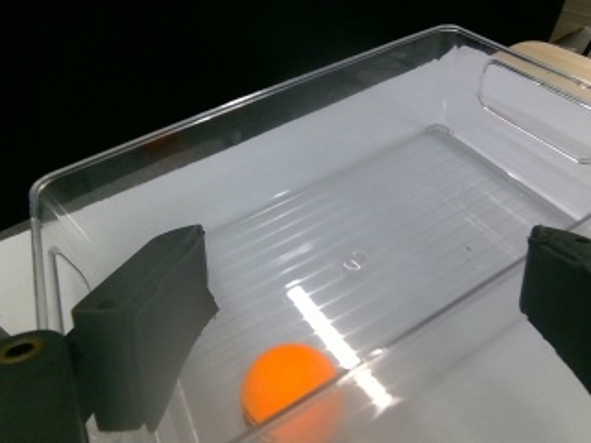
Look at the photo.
### What distance separates the spot at (488,120) from the spot at (554,39)? Give it in centimeters.
177.0

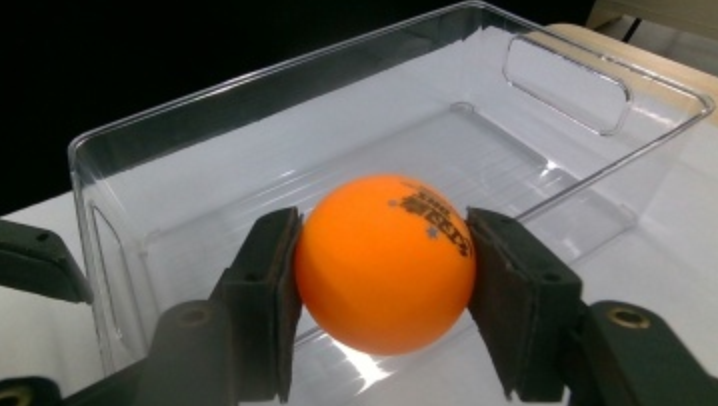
### What distance separates the spot at (85,209) from the spot at (681,37)? Give it in centimeters.
211.2

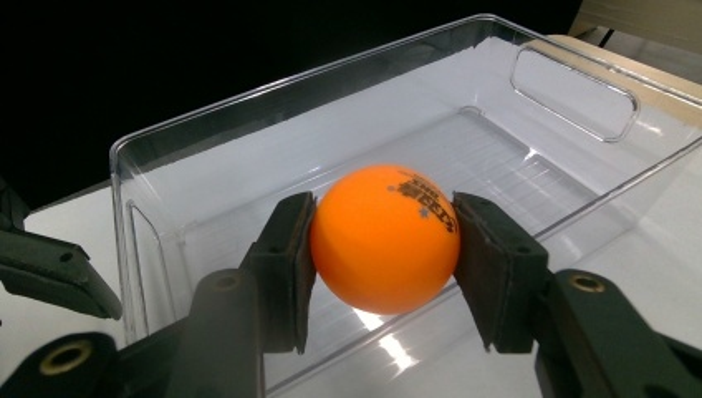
### What distance separates the spot at (237,106) from the spot at (189,292)? Give it in centimeters.
11.0

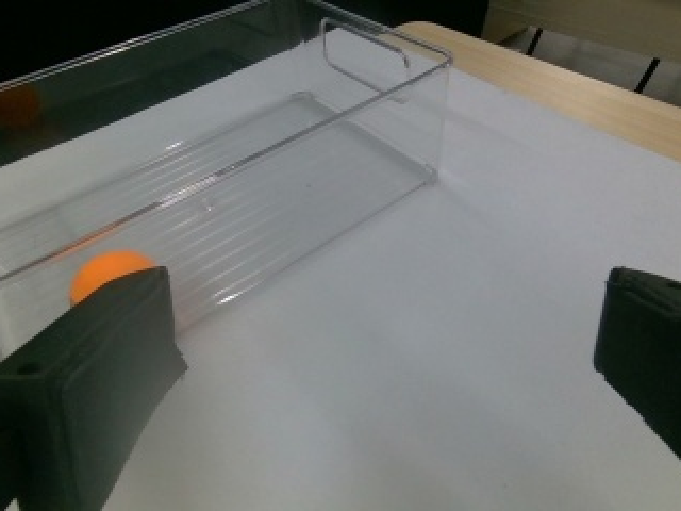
### What distance separates the spot at (186,343) from the spot at (341,343)? Give it in centimeters.
7.4

